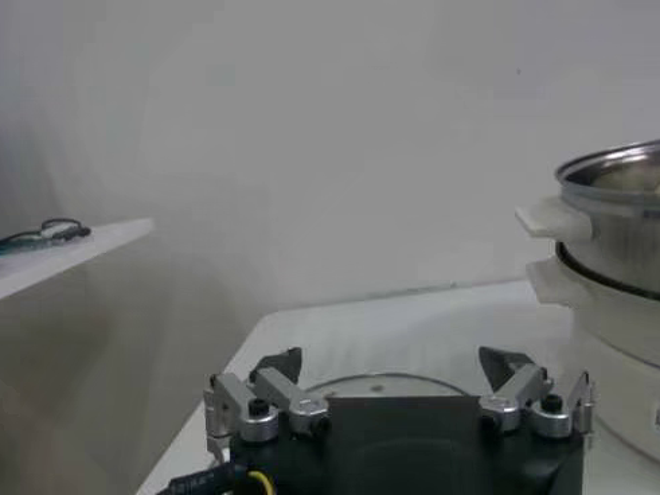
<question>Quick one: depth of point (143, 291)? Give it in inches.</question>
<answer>32.5</answer>
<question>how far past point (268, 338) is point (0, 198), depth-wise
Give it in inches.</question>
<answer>5.3</answer>
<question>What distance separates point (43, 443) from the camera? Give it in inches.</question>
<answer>37.9</answer>
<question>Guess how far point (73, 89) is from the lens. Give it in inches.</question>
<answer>29.3</answer>
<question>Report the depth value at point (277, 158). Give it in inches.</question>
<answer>28.4</answer>
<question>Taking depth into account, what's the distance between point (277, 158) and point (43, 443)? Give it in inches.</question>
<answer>31.1</answer>
